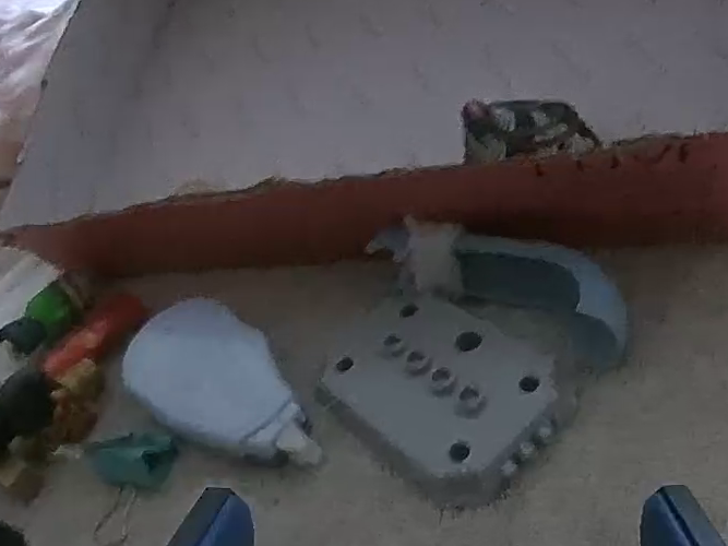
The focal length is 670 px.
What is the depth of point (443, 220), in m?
0.18
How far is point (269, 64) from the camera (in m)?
0.27
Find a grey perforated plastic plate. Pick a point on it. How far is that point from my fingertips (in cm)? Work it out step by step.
Where the fingertips would meet: at (454, 507), depth: about 12.9 cm
Grey perforated plastic plate: at (451, 398), depth: about 16.1 cm
Ahead = object depth - fingertip depth = 16.1 - 12.9 = 3.2 cm
Right of the fingertips: about -0.1 cm
Down from the fingertips: about -1.8 cm
Distance = sqrt(ahead^2 + right^2 + down^2) = sqrt(3.2^2 + (-0.1)^2 + (-1.8)^2) = 3.7 cm
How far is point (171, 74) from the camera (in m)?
0.29
